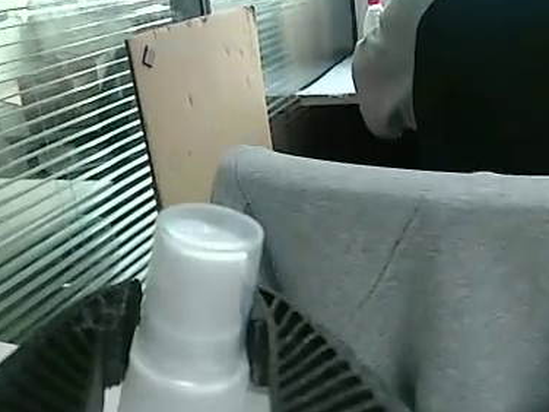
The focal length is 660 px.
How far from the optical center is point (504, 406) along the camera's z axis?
1.230 ft

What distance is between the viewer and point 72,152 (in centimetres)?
90.9

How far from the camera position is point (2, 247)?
0.818 meters

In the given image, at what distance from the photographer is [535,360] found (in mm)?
358

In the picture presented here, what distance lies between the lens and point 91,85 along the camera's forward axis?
933mm

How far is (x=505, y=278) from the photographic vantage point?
1.106 feet

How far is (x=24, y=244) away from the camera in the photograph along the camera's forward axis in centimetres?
84.5

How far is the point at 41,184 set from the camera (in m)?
0.872

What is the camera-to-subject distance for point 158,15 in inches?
41.30

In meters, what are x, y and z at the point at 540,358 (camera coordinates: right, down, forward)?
(0.137, 0.079, 0.357)
